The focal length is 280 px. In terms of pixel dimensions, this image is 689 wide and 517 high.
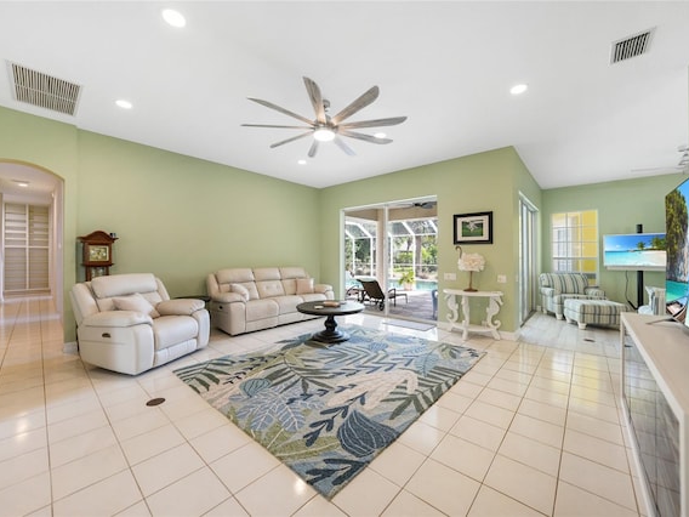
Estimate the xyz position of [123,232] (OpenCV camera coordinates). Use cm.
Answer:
(-330, -39, 415)

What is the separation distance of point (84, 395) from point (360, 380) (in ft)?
8.55

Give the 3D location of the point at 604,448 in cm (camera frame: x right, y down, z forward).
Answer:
(176, 129, 189)

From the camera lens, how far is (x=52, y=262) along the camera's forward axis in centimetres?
809

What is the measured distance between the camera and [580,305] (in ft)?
16.3

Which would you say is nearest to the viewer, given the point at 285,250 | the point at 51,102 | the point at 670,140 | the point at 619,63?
the point at 619,63

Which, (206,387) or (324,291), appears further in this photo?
(324,291)

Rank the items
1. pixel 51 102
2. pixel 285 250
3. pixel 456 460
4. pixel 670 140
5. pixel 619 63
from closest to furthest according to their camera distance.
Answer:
pixel 456 460
pixel 619 63
pixel 51 102
pixel 670 140
pixel 285 250

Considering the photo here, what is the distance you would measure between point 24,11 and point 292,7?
1.96 metres

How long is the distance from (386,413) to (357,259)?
4.89 metres

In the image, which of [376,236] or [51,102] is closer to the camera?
[51,102]

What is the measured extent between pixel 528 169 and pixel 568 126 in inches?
69.4

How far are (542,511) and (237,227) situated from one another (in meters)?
5.48

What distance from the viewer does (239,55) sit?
2.39 meters

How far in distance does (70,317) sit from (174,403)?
8.25 feet

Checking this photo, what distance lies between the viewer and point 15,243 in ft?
27.3

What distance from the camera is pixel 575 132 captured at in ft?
12.4

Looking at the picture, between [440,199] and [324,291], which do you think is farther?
[324,291]

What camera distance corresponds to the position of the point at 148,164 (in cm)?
438

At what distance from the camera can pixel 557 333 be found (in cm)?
468

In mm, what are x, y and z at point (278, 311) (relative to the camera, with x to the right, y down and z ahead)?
(-1176, 938, 4940)

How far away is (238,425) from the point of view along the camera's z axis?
215 cm

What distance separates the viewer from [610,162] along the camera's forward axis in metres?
4.93
